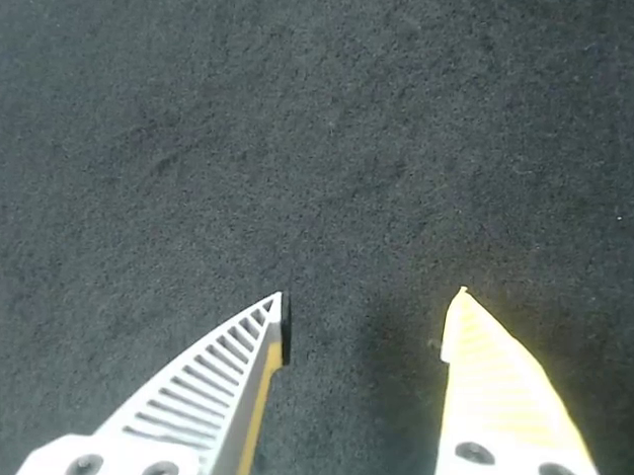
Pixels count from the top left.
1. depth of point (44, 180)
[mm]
192
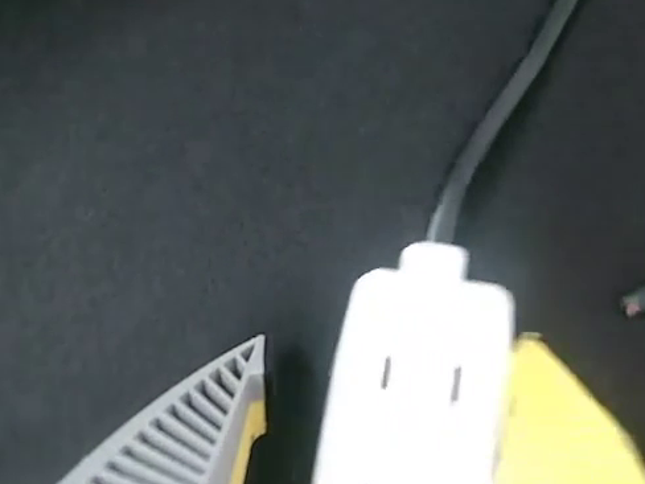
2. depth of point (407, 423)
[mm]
95
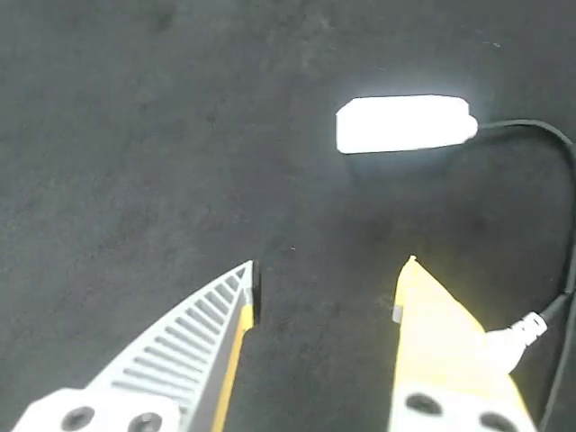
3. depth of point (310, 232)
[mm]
197
